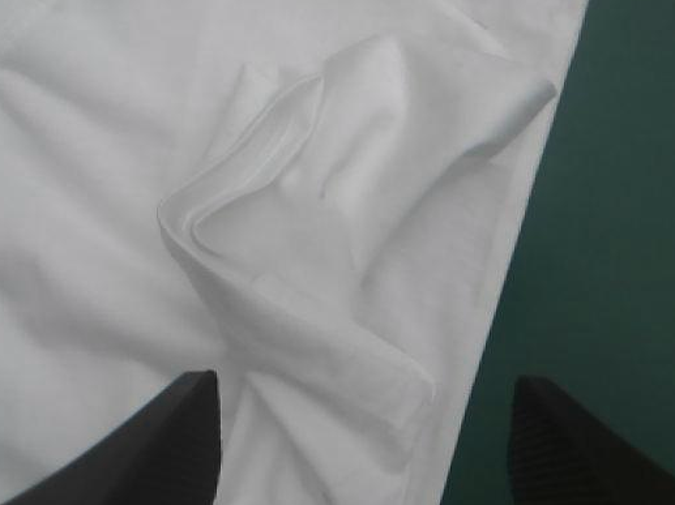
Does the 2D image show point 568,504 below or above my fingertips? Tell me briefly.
In the 2D image, point 568,504 is below the fingertips.
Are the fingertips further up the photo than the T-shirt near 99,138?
No.
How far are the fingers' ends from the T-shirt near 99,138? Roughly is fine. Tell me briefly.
18 cm in a straight line.
